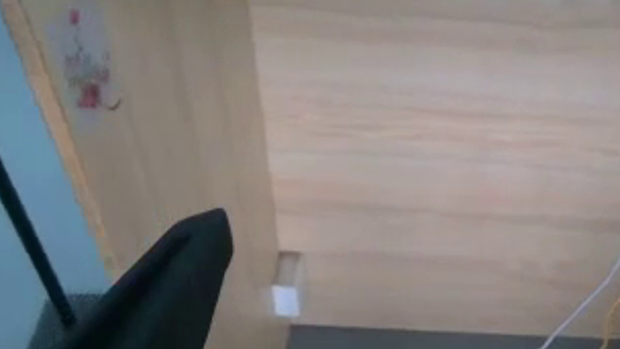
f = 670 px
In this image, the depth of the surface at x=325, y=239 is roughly 1.228 m.
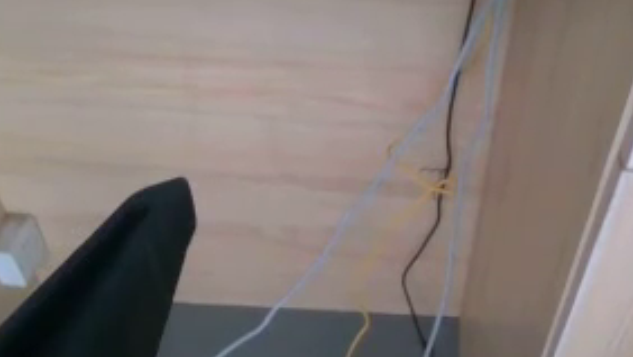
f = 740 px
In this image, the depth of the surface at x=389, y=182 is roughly 1.146 m.
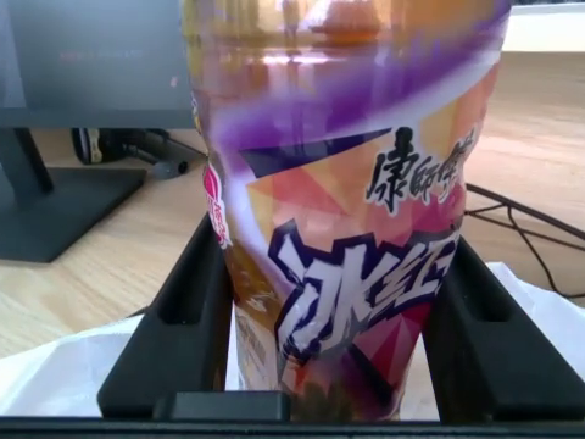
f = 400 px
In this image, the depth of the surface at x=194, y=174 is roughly 0.500 m.
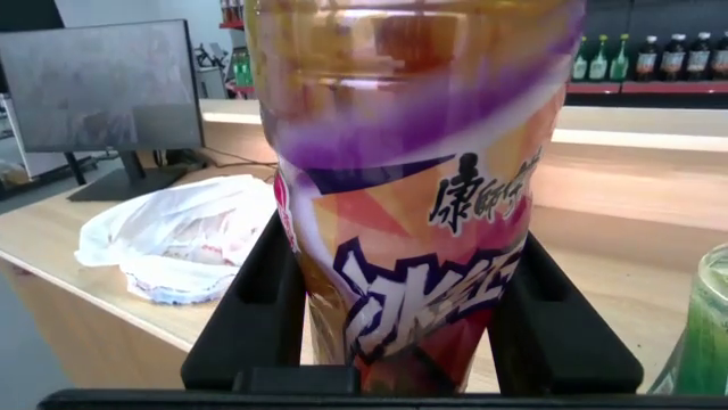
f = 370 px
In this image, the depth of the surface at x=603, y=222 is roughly 0.621 m.
